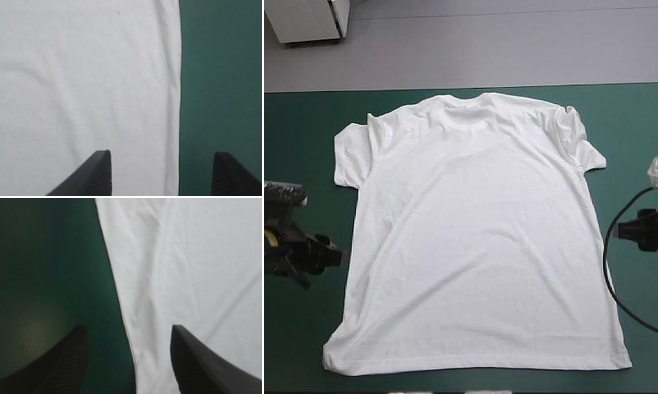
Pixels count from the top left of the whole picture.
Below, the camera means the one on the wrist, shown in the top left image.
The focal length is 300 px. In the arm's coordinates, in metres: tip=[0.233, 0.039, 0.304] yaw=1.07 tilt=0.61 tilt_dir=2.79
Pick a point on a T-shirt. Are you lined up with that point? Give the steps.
T-shirt: at (70, 66)
Going straight down, the gripper lands at: (178, 168)
Error right in the picture ≈ -0.136 m
Error up in the picture ≈ 0.122 m
Picture right, in the arm's axes = (cos(yaw), sin(yaw)) = (cos(1.07), sin(1.07)) = (0.480, 0.877)
Picture up, in the arm's axes = (-sin(yaw), cos(yaw)) = (-0.877, 0.480)
Move = error right × picture right + error up × picture up = -0.136 × (0.480, 0.877) + 0.122 × (-0.877, 0.480) = (-0.172, -0.061) m
New position = tip + move = (0.233, 0.039) + (-0.172, -0.061) = (0.061, -0.022) m
Distance to move = √((-0.172)² + (-0.061)²) = 0.182 m
Lined up (within 0.02 m)? 0.182 ≥ 0.02, so no
